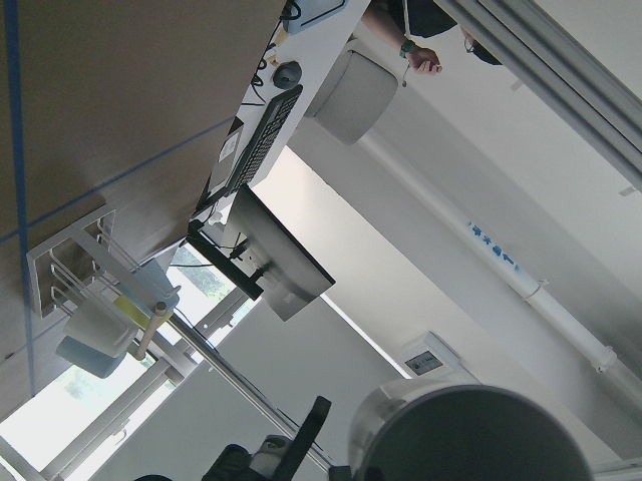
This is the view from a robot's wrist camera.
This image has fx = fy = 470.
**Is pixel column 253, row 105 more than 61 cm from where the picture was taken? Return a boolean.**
True

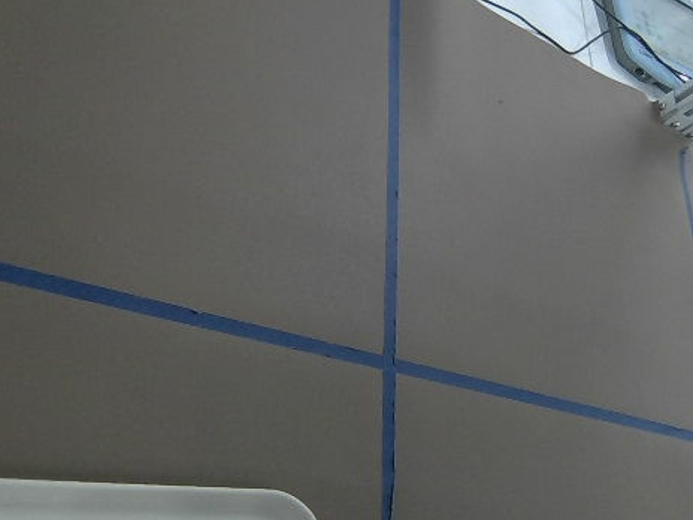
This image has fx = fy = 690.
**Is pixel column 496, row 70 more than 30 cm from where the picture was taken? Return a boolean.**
True

